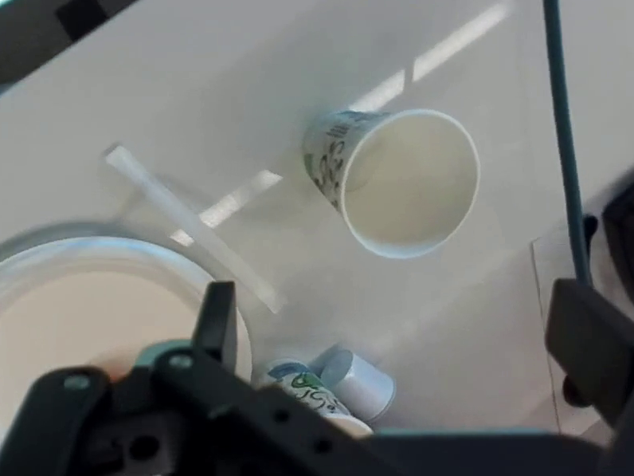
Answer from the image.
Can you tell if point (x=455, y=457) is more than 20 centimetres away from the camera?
No
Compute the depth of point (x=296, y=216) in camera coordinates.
44.5 centimetres
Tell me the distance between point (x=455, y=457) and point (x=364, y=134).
24.2 centimetres
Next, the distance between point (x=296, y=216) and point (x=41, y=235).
18.1 centimetres
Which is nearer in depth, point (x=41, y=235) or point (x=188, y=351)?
Point (x=188, y=351)
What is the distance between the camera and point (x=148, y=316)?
42.9 centimetres
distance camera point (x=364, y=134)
31.7 centimetres
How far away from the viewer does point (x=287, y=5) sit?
39.2 centimetres
